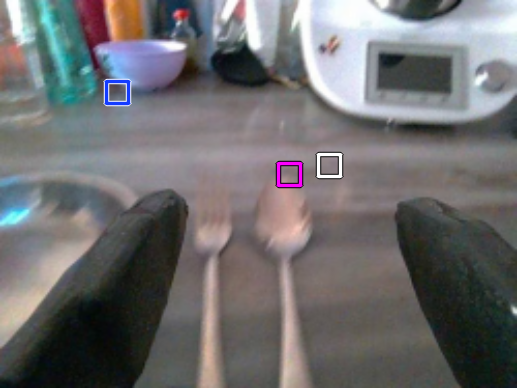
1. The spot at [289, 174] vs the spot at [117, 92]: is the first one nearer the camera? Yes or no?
yes
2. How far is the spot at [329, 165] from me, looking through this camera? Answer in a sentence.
The spot at [329, 165] is at a depth of 0.332 meters.
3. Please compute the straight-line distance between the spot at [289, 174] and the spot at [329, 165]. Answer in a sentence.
distance from the spot at [289, 174] to the spot at [329, 165] is roughly 0.047 meters
